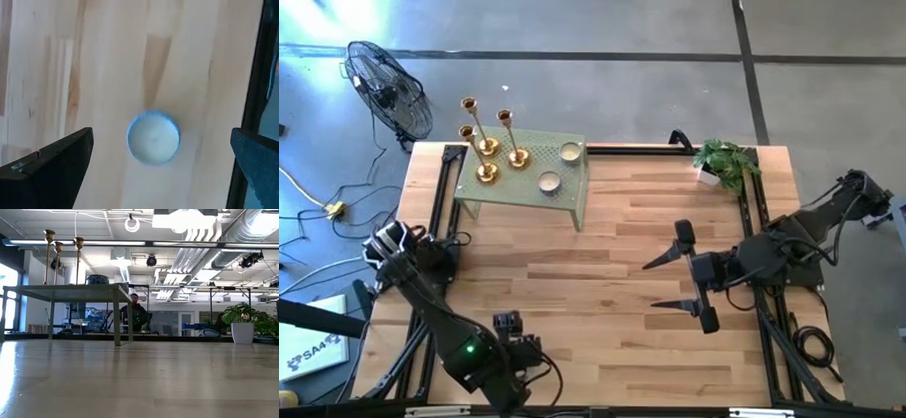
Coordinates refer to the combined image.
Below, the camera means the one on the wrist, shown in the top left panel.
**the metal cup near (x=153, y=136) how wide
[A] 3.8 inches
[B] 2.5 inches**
[B]

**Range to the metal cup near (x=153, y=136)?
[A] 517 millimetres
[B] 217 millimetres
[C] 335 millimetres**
[B]

